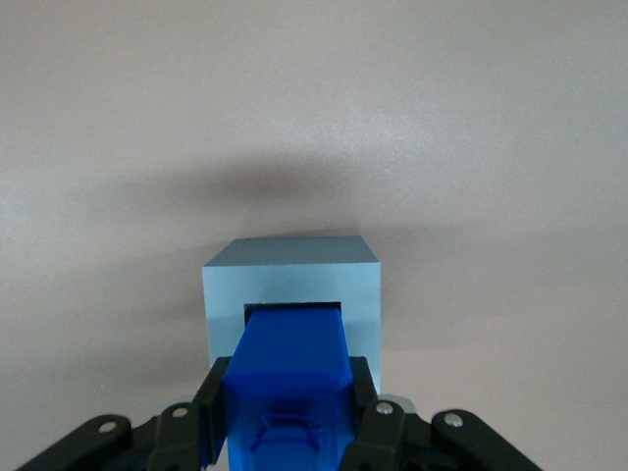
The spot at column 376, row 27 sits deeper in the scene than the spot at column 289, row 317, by 7 centimetres.
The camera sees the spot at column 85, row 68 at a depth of 25 centimetres.
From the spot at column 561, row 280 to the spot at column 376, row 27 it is 22 centimetres.
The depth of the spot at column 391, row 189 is 26 centimetres.
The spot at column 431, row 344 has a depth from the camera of 28 centimetres.
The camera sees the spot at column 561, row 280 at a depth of 28 centimetres.
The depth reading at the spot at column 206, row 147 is 26 centimetres.
